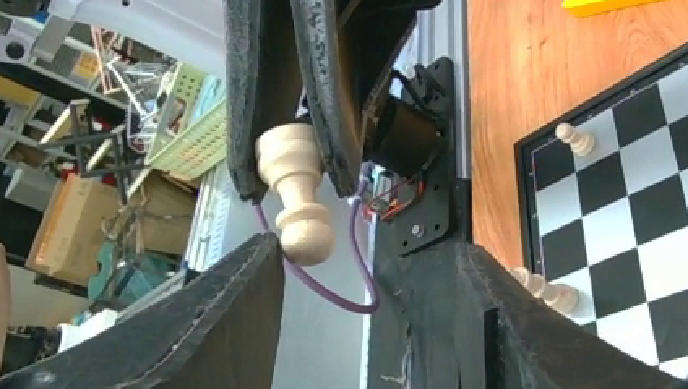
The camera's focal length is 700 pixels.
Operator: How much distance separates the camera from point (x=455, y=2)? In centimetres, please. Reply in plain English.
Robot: Seen from the camera, point (x=455, y=2) lies at a depth of 71.8 cm.
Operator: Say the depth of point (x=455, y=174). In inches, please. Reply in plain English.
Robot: In this image, the depth of point (x=455, y=174) is roughly 23.8 in.
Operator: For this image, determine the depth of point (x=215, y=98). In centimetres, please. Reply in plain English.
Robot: Measured from the camera, point (x=215, y=98) is 111.2 cm away.
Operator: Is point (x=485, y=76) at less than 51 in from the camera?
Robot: Yes
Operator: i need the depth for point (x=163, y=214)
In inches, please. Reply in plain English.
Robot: Along the camera's viewing axis, point (x=163, y=214) is 137.4 in out.
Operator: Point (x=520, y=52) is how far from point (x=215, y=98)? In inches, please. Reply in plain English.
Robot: From point (x=215, y=98) to point (x=520, y=52) it is 24.6 in.
